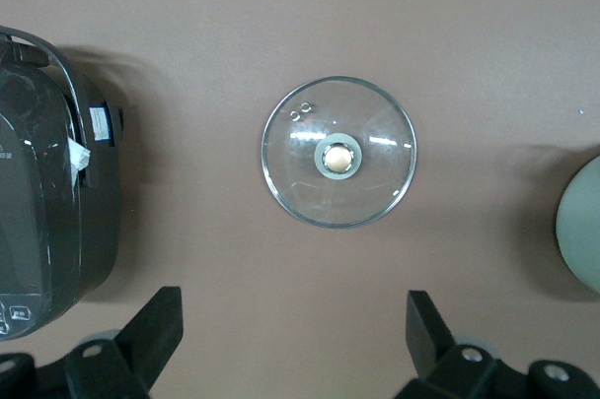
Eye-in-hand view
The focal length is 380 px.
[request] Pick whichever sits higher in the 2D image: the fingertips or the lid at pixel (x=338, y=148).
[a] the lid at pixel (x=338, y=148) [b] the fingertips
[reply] a
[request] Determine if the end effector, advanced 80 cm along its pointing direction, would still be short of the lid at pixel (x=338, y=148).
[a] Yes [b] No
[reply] b
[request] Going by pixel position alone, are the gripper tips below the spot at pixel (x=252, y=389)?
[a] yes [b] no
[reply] b
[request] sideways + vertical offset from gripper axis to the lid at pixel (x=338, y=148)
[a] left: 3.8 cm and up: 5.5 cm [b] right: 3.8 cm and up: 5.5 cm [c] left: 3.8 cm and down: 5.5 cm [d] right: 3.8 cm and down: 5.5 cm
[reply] b
